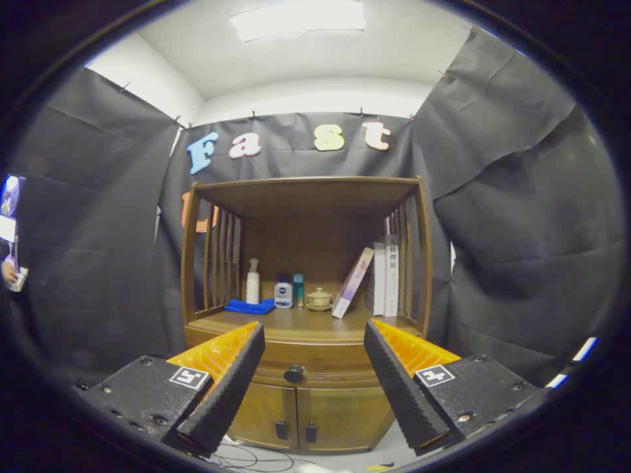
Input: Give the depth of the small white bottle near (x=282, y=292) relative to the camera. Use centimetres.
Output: Approximately 67.7 centimetres.
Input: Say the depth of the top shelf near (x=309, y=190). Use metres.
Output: Approximately 0.490 metres.
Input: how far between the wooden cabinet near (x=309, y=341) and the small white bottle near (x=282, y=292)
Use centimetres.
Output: Approximately 32.6 centimetres.
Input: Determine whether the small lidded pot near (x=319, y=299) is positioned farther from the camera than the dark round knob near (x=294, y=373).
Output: Yes.
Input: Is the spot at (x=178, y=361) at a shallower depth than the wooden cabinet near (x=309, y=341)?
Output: Yes.
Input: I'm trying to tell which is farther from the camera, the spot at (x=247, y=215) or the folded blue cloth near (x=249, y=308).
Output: The spot at (x=247, y=215).
